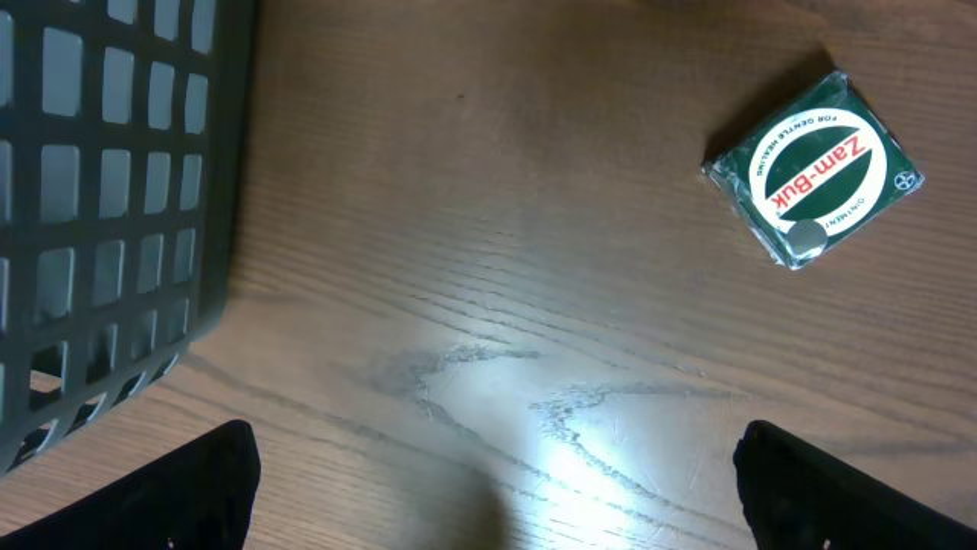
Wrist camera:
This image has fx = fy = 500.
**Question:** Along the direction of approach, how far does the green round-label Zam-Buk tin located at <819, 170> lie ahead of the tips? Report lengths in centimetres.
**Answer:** 14.3 cm

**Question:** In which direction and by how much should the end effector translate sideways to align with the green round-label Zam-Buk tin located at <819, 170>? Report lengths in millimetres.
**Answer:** 144 mm to the right

